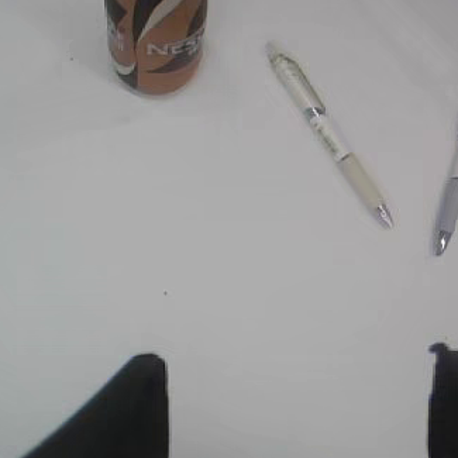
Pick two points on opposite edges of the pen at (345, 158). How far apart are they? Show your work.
Real span ≈ 15.1 cm
Endpoints: (269, 44), (391, 227)
Apparent span = √((391 − 269)² + (227 − 44)²) = 220 px
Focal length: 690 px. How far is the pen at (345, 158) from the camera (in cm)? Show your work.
Depth = focal length × real span / apparent span = 690 × 15.1 / 220 = 47.4 cm
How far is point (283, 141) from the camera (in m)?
0.459
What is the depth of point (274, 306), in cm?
42.8
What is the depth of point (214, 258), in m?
0.429
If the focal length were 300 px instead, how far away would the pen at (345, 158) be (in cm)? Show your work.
Depth = focal length × real span / apparent span = 300 × 15.1 / 220 = 20.6 cm
